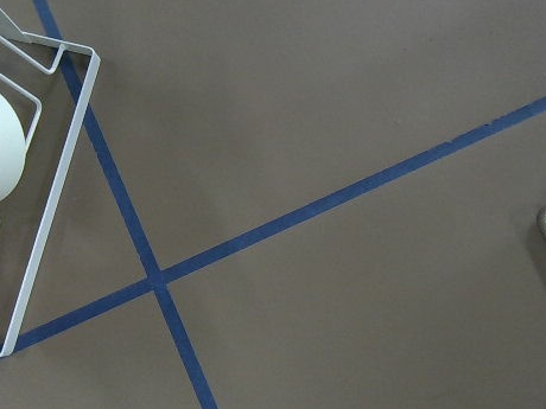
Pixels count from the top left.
How far off is pixel (207, 109) from pixel (362, 113)? (in cm) Answer in JSON.
Answer: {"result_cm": 11.5}
What distance separates pixel (39, 8) from the camera? (in cm) Answer in JSON.
Answer: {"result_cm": 42.6}
Tell me how far into the scene pixel (308, 208) sits, measured from the camera. (in cm) Answer in JSON.
Answer: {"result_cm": 39.8}
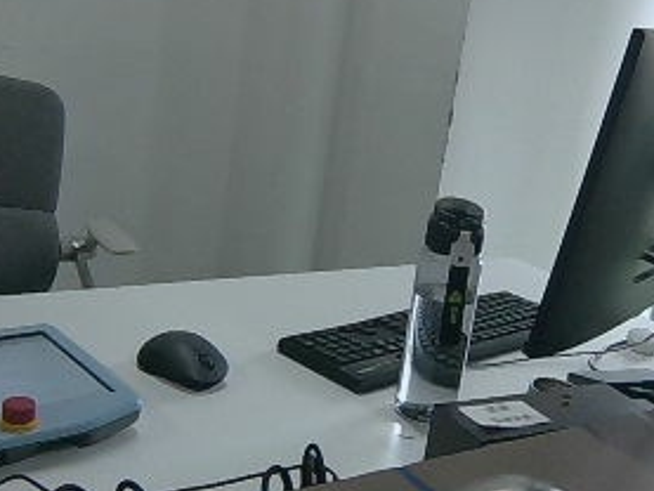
How far off is pixel (345, 414) from pixel (93, 383)? (in cm) Answer in JSON.
Answer: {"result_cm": 25.8}
What distance separates pixel (131, 442) from the camera? (in cm) Answer in JSON.
Answer: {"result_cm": 104.9}
Tell me how far into the scene pixel (461, 345) sits, measured from the camera. (in cm) Answer in JSON.
Answer: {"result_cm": 115.1}
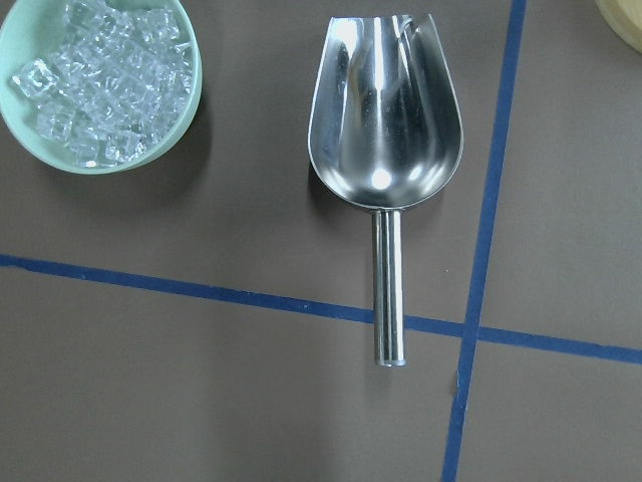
How far off is pixel (432, 399) from pixel (23, 102)? (in cm) Answer in JSON.
Answer: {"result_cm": 34.5}
What distance separates pixel (241, 316) from the camera? (in cm) Answer in JSON.
Answer: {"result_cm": 34.0}
Tell me how far into the scene pixel (92, 163) sits, measured from the camera. (in cm) Answer in JSON.
Answer: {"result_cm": 30.7}
